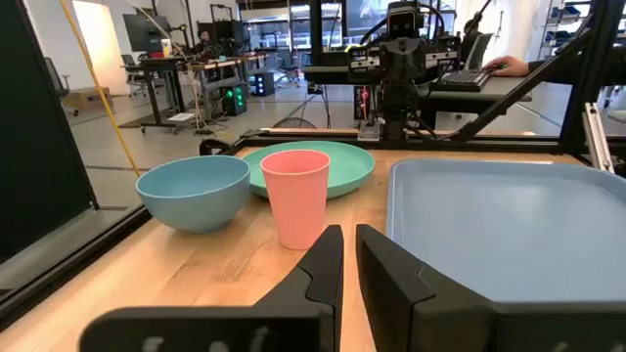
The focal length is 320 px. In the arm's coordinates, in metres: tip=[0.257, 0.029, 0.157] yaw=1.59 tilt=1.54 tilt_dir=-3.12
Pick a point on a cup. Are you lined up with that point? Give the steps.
Cup: at (290, 187)
Where the gripper would land if it went straight down: below the picture
Offset right in the picture ≈ -0.040 m
Offset up in the picture ≈ 0.219 m
Picture right, in the arm's axes = (cos(yaw), sin(yaw)) = (cos(1.59), sin(1.59)) = (-0.019, 1.000)
Picture up, in the arm's axes = (-sin(yaw), cos(yaw)) = (-1.000, -0.019)
Move = offset right × picture right + offset up × picture up = -0.040 × (-0.019, 1.000) + 0.219 × (-1.000, -0.019) = (-0.218, -0.044) m
New position = tip + move = (0.257, 0.029) + (-0.218, -0.044) = (0.039, -0.015) m
Distance to move = √((-0.218)² + (-0.044)²) = 0.222 m
Lined up (within 0.02 m)? 0.222 ≥ 0.02, so no
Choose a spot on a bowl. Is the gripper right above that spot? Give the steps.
Bowl: at (202, 203)
Where the gripper would land if it went straight down: below the picture
Offset right in the picture ≈ -0.147 m
Offset up in the picture ≈ 0.243 m
Picture right, in the arm's axes = (cos(yaw), sin(yaw)) = (cos(1.59), sin(1.59)) = (-0.019, 1.000)
Picture up, in the arm's axes = (-sin(yaw), cos(yaw)) = (-1.000, -0.019)
Move = offset right × picture right + offset up × picture up = -0.147 × (-0.019, 1.000) + 0.243 × (-1.000, -0.019) = (-0.240, -0.152) m
New position = tip + move = (0.257, 0.029) + (-0.240, -0.152) = (0.017, -0.123) m
Distance to move = √((-0.240)² + (-0.152)²) = 0.284 m
Lined up (within 0.02 m)? 0.284 ≥ 0.02, so no
